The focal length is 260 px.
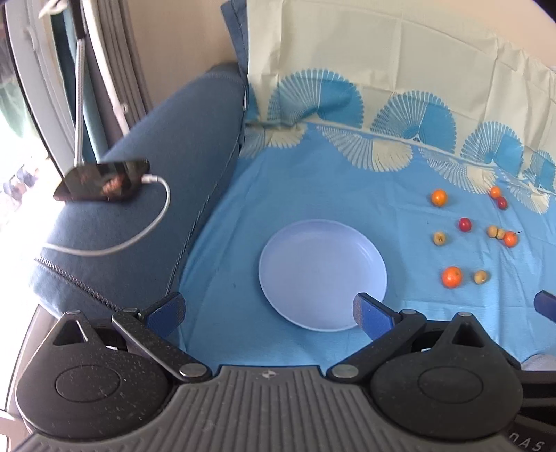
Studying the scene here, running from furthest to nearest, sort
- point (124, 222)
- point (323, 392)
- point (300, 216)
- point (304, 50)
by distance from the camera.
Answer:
point (304, 50) → point (300, 216) → point (124, 222) → point (323, 392)

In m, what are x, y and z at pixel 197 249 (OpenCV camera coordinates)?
(-0.125, 0.029, 0.424)

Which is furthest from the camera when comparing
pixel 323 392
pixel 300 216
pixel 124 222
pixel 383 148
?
pixel 383 148

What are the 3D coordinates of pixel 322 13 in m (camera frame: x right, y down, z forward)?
(0.128, -0.544, 0.461)

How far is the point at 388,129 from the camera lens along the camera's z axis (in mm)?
625

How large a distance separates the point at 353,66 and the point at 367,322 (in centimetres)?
64.9

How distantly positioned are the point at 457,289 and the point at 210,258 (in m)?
0.441

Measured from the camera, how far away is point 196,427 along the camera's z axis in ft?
0.132

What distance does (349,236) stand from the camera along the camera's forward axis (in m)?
0.430

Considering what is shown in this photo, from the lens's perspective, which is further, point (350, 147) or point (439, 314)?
point (350, 147)

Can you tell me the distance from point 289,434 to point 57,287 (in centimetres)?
29.4

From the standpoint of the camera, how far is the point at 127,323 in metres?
0.080

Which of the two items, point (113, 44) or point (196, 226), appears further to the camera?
point (113, 44)

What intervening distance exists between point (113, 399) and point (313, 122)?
697 mm

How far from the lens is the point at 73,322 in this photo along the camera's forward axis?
74 mm

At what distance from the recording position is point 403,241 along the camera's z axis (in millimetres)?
441

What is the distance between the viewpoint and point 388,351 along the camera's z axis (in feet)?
0.221

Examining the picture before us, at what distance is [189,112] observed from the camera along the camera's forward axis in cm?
46.6

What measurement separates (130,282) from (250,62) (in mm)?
604

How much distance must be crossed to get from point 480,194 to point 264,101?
62.9cm

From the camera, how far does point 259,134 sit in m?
0.647

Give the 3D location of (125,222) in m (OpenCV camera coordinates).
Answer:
(-0.180, -0.012, 0.282)

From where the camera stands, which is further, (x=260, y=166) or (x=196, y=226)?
(x=260, y=166)
